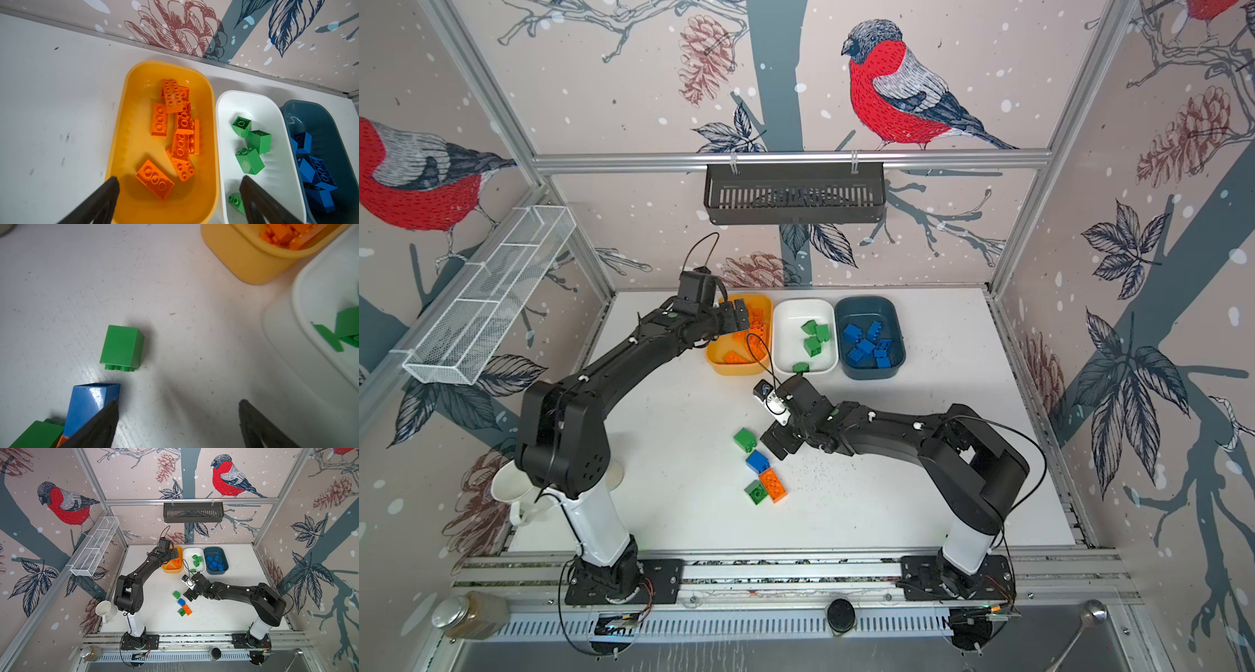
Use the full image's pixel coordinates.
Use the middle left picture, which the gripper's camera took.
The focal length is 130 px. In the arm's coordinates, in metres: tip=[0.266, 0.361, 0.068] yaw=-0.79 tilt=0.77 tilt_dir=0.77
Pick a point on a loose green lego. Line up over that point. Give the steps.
Loose green lego: at (120, 346)
Where the gripper would land: (176, 394)
Gap right in the picture ≈ -0.057 m
Gap up in the picture ≈ 0.047 m
Picture right, in the arm's axes = (cos(yaw), sin(yaw)) = (cos(-0.79), sin(-0.79)) = (0.704, -0.710)
Picture up, in the arm's axes = (-sin(yaw), cos(yaw)) = (0.710, 0.704)
Move = gap right × picture right + gap up × picture up = -0.057 × (0.704, -0.710) + 0.047 × (0.710, 0.704) = (-0.007, 0.074) m
Target = tip + move = (0.266, 0.361) + (-0.007, 0.074) = (0.259, 0.435) m
Length of the move = √((-0.007)² + 0.074²) = 0.074 m
Lined up already (within 0.02 m)? 0.074 ≥ 0.02, so no
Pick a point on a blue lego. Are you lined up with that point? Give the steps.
Blue lego: at (89, 402)
Where the gripper would land: (176, 394)
Gap right in the picture ≈ -0.081 m
Gap up in the picture ≈ -0.002 m
Picture right, in the arm's axes = (cos(yaw), sin(yaw)) = (cos(-0.79), sin(-0.79)) = (0.704, -0.710)
Picture up, in the arm's axes = (-sin(yaw), cos(yaw)) = (0.710, 0.704)
Move = gap right × picture right + gap up × picture up = -0.081 × (0.704, -0.710) + (-0.002) × (0.710, 0.704) = (-0.058, 0.056) m
Target = tip + move = (0.266, 0.361) + (-0.058, 0.056) = (0.208, 0.417) m
Length of the move = √((-0.058)² + 0.056²) = 0.081 m
Lined up (within 0.02 m)? 0.081 ≥ 0.02, so no
